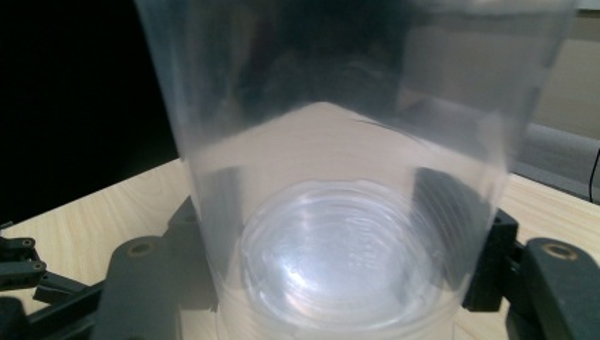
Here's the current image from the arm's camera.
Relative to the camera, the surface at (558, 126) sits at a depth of 129 cm.
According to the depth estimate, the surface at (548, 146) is 139 cm from the camera.
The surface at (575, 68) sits 117 cm from the camera.
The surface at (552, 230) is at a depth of 30 cm.
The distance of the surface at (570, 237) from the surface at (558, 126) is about 132 cm.
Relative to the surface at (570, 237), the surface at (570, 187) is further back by 101 cm.
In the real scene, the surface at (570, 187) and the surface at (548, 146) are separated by 20 cm, point to point.
